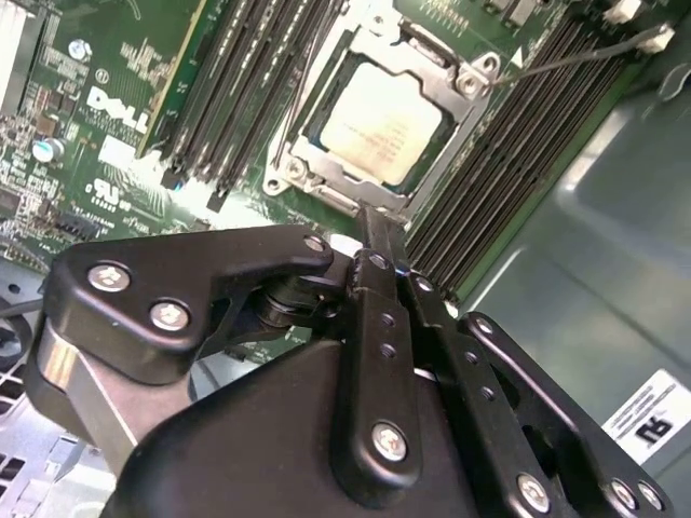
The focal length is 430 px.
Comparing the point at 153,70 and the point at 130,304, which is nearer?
the point at 130,304

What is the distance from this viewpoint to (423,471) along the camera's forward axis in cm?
6.8

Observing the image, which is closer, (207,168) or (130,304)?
(130,304)

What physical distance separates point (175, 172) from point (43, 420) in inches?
6.00

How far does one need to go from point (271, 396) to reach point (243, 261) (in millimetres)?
33

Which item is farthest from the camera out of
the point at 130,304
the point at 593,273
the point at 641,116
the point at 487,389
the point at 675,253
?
the point at 641,116

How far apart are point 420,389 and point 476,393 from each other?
0.011 m

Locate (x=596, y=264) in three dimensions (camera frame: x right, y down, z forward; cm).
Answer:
(10.1, 0.3, 17.0)

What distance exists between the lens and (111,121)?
0.604ft

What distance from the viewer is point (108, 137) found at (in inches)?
7.34

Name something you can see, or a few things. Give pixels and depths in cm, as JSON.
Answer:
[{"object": "cpu", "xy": [378, 123], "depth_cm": 18.6}]

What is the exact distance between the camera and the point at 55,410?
0.076 metres

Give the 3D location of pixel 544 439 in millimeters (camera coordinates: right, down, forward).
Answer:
(47, 43, 99)

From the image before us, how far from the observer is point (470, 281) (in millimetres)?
229

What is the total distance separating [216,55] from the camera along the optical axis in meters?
0.174

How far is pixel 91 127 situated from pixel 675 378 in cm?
23.6

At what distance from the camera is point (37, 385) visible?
74mm

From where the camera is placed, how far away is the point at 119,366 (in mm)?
65
